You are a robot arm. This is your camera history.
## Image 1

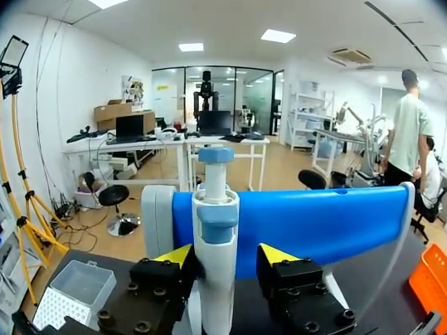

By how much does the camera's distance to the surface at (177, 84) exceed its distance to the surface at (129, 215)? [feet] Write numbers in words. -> eleven feet
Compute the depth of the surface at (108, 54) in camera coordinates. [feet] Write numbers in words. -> eight feet
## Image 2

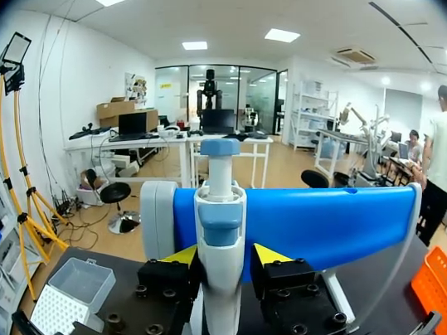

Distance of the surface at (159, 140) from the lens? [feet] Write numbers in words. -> five feet
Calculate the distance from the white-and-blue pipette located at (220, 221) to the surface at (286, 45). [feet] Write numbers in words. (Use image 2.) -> fifteen feet
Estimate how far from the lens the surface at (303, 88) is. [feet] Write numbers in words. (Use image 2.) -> twelve feet
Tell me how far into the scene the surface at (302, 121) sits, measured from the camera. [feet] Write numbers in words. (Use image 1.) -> thirteen feet
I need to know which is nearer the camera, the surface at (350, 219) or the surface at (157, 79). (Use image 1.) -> the surface at (350, 219)
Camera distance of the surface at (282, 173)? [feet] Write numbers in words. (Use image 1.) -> nine feet
